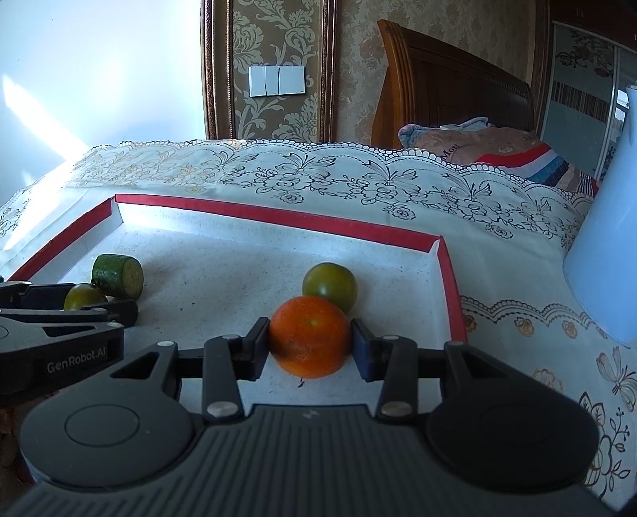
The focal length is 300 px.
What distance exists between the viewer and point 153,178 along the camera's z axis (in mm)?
372

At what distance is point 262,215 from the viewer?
23.4cm

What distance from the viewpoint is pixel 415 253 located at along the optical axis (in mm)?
215

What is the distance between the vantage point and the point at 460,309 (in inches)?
5.80

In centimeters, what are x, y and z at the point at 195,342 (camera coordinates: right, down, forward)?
(-7.0, 5.5, 16.5)

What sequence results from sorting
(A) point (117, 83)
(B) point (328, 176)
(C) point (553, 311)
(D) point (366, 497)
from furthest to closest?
(A) point (117, 83) > (B) point (328, 176) > (C) point (553, 311) > (D) point (366, 497)

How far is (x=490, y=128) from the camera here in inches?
43.63

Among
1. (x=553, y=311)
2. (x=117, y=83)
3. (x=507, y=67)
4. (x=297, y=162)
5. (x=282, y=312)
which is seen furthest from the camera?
(x=507, y=67)

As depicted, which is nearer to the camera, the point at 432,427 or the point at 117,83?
the point at 432,427

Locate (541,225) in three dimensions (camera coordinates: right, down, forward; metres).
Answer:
(0.302, -0.035, 0.300)

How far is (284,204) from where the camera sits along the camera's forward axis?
307mm

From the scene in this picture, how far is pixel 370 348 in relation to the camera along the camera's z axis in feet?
0.32

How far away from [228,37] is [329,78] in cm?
35.3

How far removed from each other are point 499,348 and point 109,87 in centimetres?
91.0

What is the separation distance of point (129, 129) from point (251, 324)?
0.76 meters

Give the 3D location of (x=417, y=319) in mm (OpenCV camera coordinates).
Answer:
(71, 44, 183)

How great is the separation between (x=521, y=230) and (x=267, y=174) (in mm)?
330

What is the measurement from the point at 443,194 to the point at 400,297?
0.676 feet

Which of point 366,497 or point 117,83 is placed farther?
point 117,83

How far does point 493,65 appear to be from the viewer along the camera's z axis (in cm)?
123.1

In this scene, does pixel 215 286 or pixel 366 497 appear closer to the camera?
pixel 366 497

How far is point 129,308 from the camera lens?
0.537ft

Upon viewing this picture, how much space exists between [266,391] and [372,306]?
0.09 meters
